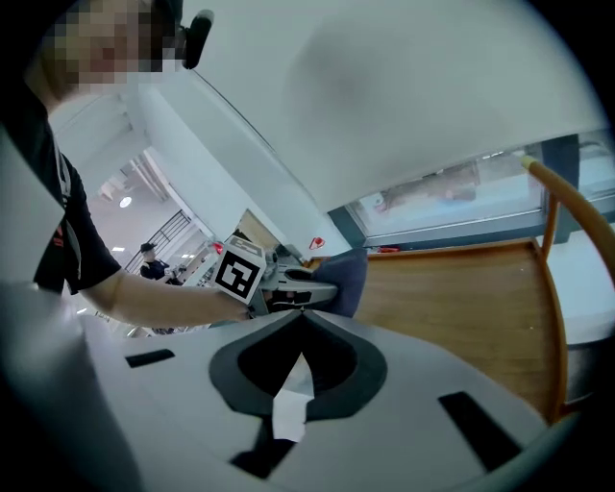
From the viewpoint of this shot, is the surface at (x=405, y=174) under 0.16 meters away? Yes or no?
no
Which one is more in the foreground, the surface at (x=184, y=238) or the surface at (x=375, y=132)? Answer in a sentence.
The surface at (x=375, y=132) is closer.
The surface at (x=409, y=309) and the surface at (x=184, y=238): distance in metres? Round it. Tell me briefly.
approx 7.87 meters
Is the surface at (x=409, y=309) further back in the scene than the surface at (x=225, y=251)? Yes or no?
yes
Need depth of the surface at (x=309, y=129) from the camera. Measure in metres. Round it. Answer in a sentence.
That's 0.42 meters.
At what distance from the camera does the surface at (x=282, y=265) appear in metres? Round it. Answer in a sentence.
The camera is 0.28 meters from the surface at (x=282, y=265).
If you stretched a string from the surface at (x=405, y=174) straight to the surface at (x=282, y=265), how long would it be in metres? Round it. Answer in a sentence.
I get 0.41 meters.
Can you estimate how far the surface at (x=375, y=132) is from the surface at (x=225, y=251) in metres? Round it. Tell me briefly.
Straight line: 0.45 meters.
